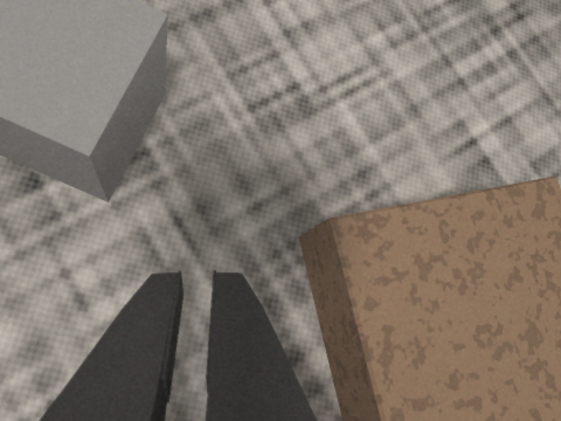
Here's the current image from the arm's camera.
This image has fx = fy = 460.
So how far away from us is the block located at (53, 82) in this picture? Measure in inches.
3.7 in.
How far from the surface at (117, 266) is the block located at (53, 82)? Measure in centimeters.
5.2 cm.
